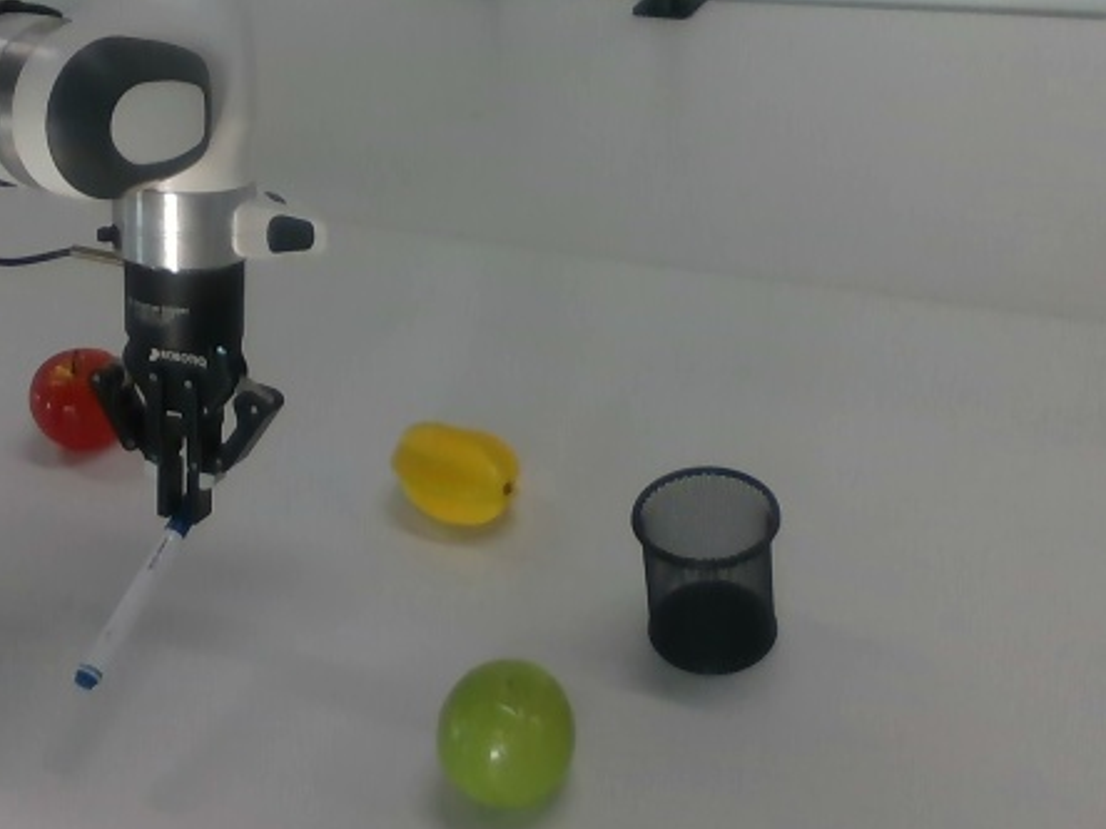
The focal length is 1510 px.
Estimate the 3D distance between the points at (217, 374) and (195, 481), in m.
0.079
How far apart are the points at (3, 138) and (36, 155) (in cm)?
2.3
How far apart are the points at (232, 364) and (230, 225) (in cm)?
9.3
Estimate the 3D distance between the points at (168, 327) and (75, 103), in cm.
17.9
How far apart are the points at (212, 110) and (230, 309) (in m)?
0.130
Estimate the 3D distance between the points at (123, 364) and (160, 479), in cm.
7.9
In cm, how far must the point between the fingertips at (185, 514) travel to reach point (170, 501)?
1.3
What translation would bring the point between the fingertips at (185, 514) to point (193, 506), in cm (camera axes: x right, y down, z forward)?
0.8, -0.7, -1.7
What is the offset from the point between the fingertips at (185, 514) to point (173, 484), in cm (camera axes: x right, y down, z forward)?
-0.8, -2.0, -0.4
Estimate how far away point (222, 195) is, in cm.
90.6
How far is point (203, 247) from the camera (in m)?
0.909
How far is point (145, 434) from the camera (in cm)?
99.4
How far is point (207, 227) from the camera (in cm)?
90.6
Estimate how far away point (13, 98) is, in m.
0.804
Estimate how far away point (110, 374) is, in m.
0.989
